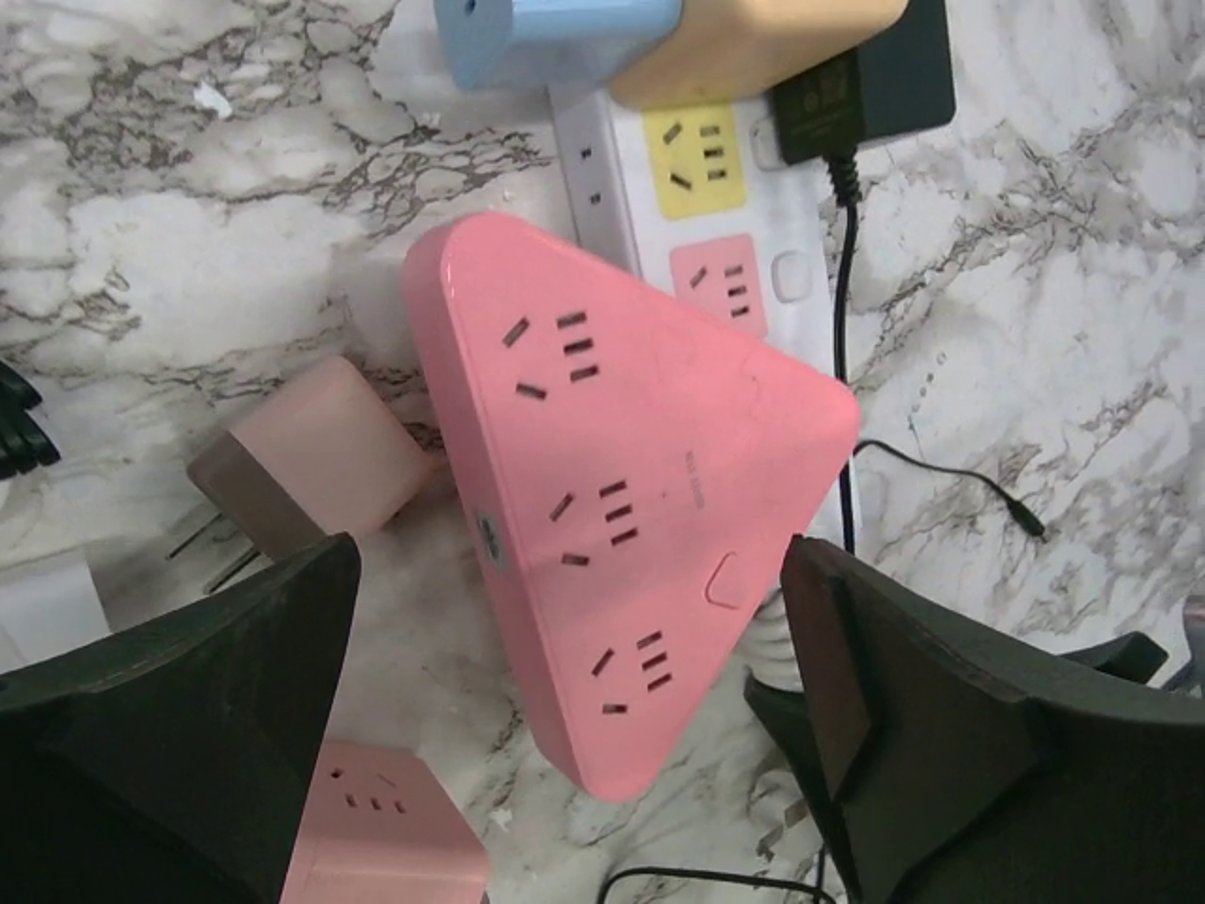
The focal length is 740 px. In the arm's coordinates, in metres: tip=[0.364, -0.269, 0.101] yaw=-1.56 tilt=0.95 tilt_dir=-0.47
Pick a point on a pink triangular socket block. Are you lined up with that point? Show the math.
Pink triangular socket block: at (612, 511)
Where the gripper would land if lowered vertically: (525, 538)
Offset right in the image ≈ 0.022 m
Offset up in the image ≈ 0.005 m
Image right, in the arm's axes = (cos(yaw), sin(yaw)) = (cos(-1.56), sin(-1.56)) = (0.011, -1.000)
Image up, in the arm's axes = (-sin(yaw), cos(yaw)) = (1.000, 0.011)
Move = offset right × image right + offset up × image up = 0.022 × (0.011, -1.000) + 0.005 × (1.000, 0.011) = (0.005, -0.022) m
Target = tip + move = (0.364, -0.269) + (0.005, -0.022) = (0.369, -0.291) m
Length of the move = √(0.005² + (-0.022)²) = 0.023 m
Lined up (within 0.02 m)? 0.023 ≥ 0.02, so no
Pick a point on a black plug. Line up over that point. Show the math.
Black plug: at (867, 85)
Where the gripper would land if lowered vertically: (525, 538)
Offset right in the image ≈ 0.091 m
Offset up in the image ≈ 0.113 m
Image right, in the arm's axes = (cos(yaw), sin(yaw)) = (cos(-1.56), sin(-1.56)) = (0.011, -1.000)
Image up, in the arm's axes = (-sin(yaw), cos(yaw)) = (1.000, 0.011)
Move = offset right × image right + offset up × image up = 0.091 × (0.011, -1.000) + 0.113 × (1.000, 0.011) = (0.114, -0.090) m
Target = tip + move = (0.364, -0.269) + (0.114, -0.090) = (0.478, -0.359) m
Length of the move = √(0.114² + (-0.090)²) = 0.145 m
Lined up before the move (within 0.02 m)? 0.145 ≥ 0.02, so no
